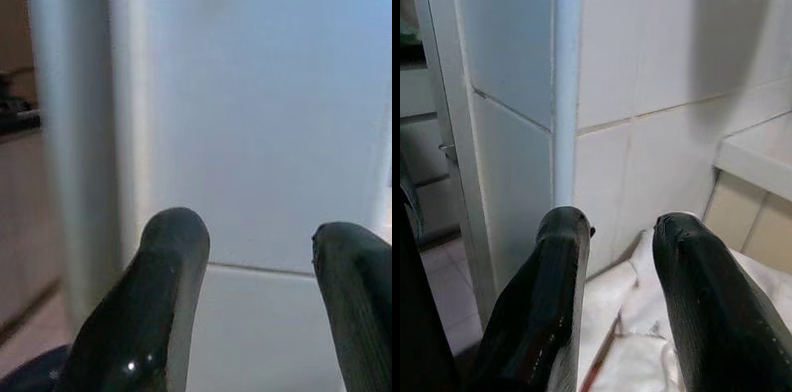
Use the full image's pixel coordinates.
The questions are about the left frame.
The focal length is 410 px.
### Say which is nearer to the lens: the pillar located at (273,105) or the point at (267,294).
the pillar located at (273,105)

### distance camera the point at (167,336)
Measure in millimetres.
61 millimetres

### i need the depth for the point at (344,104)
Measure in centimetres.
22.3 centimetres

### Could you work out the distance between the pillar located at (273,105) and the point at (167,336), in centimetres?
19.1 centimetres

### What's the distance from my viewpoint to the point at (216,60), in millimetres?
228 millimetres

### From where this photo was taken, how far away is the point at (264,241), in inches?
10.5 inches

